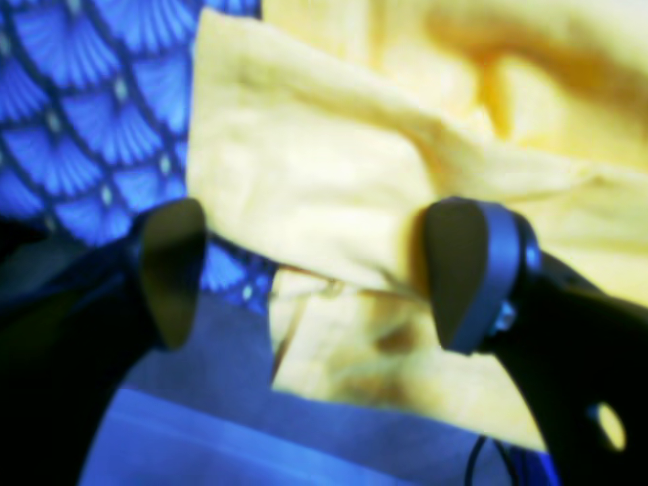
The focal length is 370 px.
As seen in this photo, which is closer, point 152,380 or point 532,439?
point 532,439

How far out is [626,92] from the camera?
0.110m

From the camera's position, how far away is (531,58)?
108mm

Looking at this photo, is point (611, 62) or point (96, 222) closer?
point (611, 62)

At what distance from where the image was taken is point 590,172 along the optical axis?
11.0 cm

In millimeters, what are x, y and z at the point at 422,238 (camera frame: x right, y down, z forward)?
(28, -1, 107)

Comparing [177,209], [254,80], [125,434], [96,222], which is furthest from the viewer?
[125,434]

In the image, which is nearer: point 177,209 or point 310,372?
point 177,209

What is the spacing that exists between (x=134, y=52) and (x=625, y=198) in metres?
0.155

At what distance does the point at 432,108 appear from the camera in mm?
108

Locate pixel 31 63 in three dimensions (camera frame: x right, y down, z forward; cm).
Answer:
(-9.4, -5.8, 11.6)

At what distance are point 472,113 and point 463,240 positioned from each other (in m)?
0.053

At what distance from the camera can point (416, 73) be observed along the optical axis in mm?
111

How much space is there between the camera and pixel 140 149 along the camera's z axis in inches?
4.94

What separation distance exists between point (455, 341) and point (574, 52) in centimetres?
9.1

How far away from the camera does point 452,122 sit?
0.351 feet

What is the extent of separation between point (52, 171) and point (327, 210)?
0.334 feet

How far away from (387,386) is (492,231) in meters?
0.103

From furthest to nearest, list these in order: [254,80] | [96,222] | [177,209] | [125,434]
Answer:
[125,434]
[96,222]
[254,80]
[177,209]

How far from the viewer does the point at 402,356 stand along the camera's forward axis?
0.476 ft

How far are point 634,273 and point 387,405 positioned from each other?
10.2cm

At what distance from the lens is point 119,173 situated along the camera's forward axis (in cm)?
13.0

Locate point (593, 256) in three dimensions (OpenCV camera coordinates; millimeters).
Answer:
(86, 4, 118)
